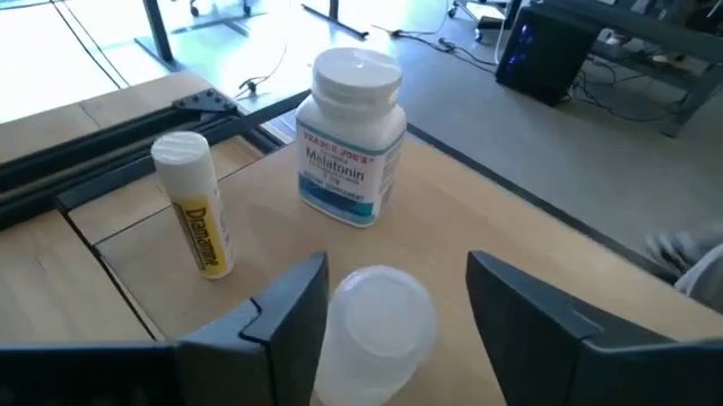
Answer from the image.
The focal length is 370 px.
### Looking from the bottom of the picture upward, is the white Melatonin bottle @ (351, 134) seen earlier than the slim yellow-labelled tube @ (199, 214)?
no

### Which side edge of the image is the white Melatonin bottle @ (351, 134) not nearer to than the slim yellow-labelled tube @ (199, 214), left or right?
left

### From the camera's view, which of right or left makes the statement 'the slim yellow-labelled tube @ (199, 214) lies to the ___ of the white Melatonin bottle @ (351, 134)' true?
left

